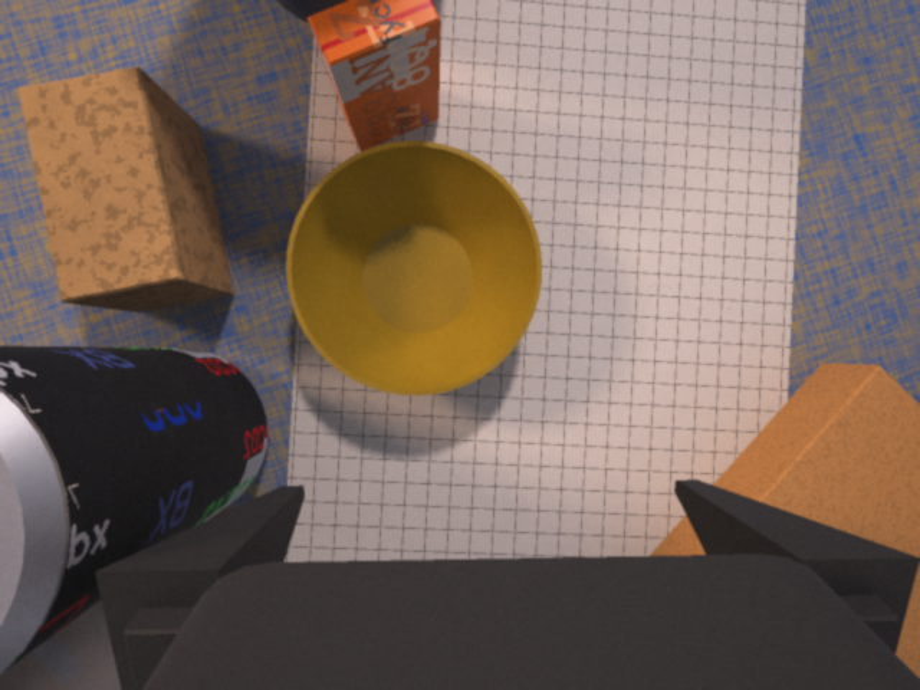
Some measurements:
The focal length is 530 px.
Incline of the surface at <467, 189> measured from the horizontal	53°
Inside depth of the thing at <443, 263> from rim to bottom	2.7 centimeters
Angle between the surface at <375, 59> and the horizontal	90°
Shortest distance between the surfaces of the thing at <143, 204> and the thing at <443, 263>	2.9 centimeters
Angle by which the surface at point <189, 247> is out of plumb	0°
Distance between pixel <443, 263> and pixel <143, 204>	10.5 centimeters
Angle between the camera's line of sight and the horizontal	87°
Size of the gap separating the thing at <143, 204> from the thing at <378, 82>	5.7 centimeters
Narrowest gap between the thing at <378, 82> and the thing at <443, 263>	1.1 centimeters
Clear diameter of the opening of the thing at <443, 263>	8.6 centimeters
